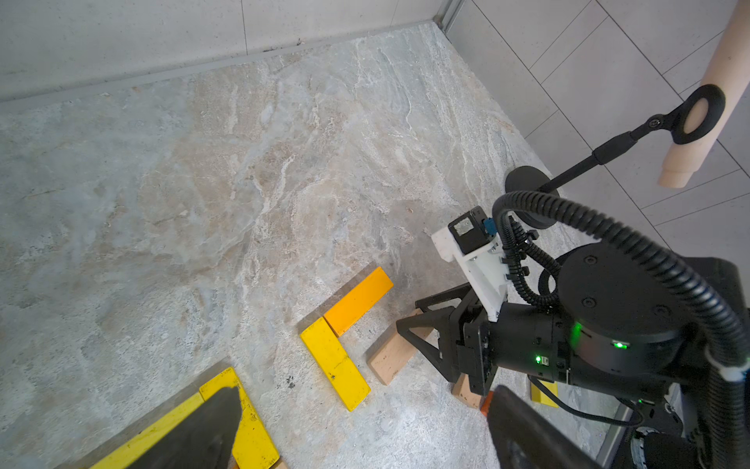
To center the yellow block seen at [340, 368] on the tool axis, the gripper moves 2.5 centimeters to the left and 14.1 centimeters down.
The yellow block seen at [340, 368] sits 19.1 centimeters from the gripper's fingertips.
